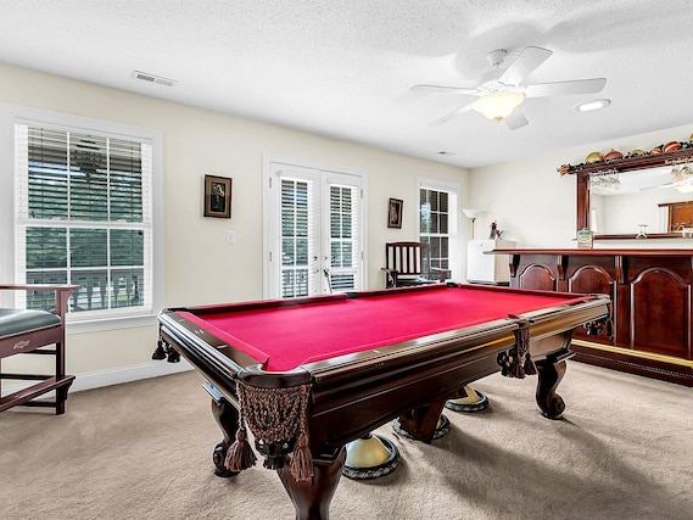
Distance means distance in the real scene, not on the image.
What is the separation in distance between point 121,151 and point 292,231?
5.52 ft

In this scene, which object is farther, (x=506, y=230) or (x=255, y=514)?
(x=506, y=230)

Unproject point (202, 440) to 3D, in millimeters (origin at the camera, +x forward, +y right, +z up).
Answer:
(2142, -813, -1024)

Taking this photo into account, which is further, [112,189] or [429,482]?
[112,189]

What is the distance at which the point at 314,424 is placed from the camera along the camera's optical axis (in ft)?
3.09

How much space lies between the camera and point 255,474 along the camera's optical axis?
179 centimetres

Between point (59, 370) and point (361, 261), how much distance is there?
3.03 m

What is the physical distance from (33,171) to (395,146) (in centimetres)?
355

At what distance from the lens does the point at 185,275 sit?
3.39 metres

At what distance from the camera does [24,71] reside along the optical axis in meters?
2.74

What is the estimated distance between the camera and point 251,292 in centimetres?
377

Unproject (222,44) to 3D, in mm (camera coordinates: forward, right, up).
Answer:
(2371, -779, 1359)

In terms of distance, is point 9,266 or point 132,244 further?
point 132,244

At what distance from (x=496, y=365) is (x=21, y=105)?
11.5ft

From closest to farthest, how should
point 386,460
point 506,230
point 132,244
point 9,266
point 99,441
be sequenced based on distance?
point 386,460, point 99,441, point 9,266, point 132,244, point 506,230

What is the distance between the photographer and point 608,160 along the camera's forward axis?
4267mm

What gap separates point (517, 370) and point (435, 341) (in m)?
0.50

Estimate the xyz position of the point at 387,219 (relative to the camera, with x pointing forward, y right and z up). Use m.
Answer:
(4.88, 0.55, 0.53)

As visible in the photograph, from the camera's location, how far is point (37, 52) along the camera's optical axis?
2.51 m

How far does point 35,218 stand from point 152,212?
76 cm

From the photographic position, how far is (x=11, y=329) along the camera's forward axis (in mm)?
2146

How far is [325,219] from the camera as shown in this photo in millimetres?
4296

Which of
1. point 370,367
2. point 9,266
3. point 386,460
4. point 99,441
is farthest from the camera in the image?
point 9,266
